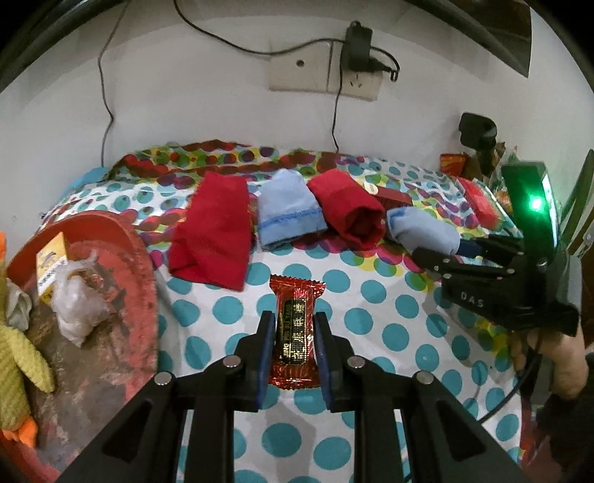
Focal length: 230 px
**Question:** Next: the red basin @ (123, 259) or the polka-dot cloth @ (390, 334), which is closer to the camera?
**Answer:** the polka-dot cloth

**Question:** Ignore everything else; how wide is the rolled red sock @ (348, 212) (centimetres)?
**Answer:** 4.8 centimetres

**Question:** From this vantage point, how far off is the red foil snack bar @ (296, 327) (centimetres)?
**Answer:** 10.4 centimetres

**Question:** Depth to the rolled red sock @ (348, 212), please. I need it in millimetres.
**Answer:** 185 millimetres

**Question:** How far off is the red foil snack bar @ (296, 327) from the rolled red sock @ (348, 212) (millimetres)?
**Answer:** 116 millimetres

